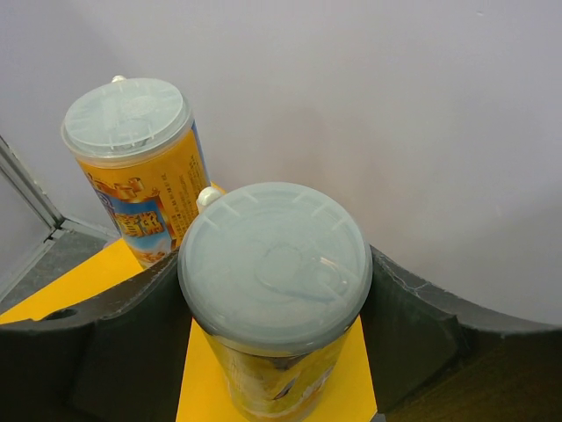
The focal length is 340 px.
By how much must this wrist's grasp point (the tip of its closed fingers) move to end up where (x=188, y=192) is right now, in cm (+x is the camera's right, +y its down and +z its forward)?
(-5.2, -2.8, 4.9)

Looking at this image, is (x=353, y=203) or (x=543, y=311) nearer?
(x=353, y=203)

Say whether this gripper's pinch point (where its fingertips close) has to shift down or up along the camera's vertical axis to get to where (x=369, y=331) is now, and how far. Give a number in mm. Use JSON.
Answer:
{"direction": "down", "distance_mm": 26}

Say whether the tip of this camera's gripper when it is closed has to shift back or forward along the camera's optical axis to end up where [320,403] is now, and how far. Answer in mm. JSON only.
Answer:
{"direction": "forward", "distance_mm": 63}

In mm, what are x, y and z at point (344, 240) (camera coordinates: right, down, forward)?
(22, 10, 118)

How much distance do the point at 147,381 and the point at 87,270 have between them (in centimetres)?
23.4

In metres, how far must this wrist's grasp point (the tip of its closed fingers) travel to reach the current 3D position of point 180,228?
0.090

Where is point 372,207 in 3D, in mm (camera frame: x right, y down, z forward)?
(112, -5, 417)

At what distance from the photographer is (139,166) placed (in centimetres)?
16.8

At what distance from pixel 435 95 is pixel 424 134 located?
4.0 cm

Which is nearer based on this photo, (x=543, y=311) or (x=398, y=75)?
(x=398, y=75)

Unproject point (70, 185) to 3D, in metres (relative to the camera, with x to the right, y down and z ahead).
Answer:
(-0.416, -0.053, 0.673)

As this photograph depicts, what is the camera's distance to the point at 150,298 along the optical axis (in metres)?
0.088

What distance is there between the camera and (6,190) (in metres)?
0.683

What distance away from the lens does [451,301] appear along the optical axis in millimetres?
84

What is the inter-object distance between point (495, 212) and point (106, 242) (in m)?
0.716

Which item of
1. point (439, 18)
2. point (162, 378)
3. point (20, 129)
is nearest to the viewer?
point (162, 378)

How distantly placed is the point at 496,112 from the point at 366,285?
259 mm

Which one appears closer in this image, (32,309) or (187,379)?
(187,379)

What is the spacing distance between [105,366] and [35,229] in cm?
86.9

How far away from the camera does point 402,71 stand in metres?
0.290

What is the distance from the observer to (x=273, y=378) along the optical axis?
12.4 cm

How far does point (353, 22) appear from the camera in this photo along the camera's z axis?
0.902ft

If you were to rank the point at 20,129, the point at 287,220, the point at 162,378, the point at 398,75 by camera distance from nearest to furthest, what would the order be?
1. the point at 162,378
2. the point at 287,220
3. the point at 398,75
4. the point at 20,129

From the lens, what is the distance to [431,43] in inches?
10.50

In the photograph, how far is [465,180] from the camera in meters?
0.348

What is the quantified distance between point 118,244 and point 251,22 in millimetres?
230
